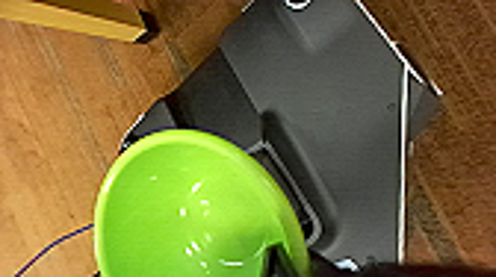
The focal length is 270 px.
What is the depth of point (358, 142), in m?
0.39
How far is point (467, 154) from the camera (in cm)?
57.9
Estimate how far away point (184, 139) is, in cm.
13.9
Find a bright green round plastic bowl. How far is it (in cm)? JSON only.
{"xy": [193, 213], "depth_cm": 16.6}
